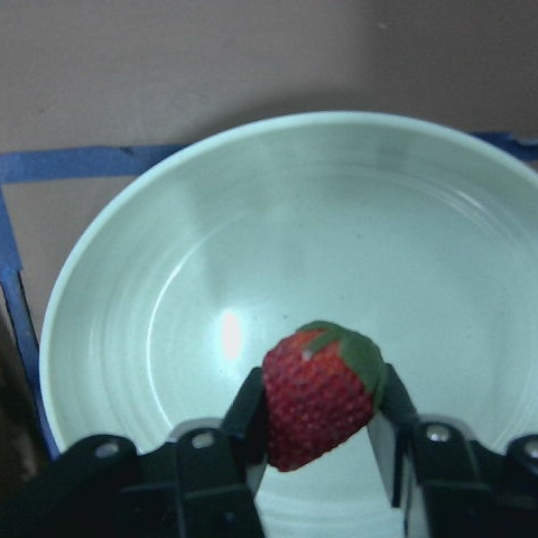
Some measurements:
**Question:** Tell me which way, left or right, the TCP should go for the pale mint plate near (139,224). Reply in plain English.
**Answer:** With respect to the fingers, the pale mint plate is located on the left.

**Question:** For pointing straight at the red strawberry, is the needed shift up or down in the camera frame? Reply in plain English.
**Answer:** In the wrist camera frame, the gripper points at the red strawberry by going up.

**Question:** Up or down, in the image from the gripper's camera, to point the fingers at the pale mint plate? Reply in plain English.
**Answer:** For the jaws to point directly at the pale mint plate, the camera frame direction is up.

